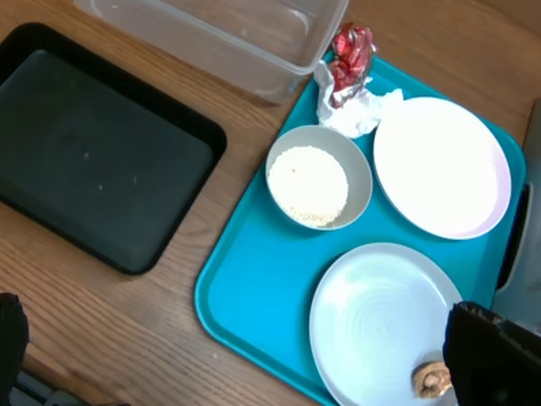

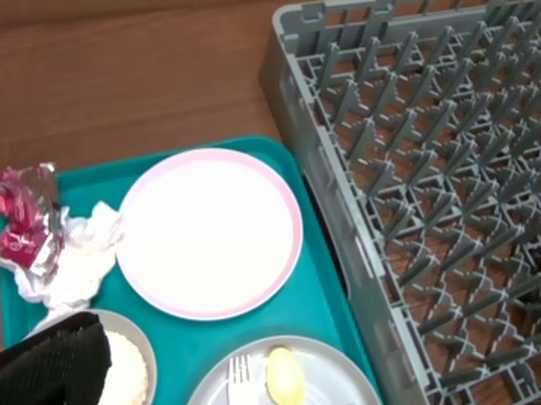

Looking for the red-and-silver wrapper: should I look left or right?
Left
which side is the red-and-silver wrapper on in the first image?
Right
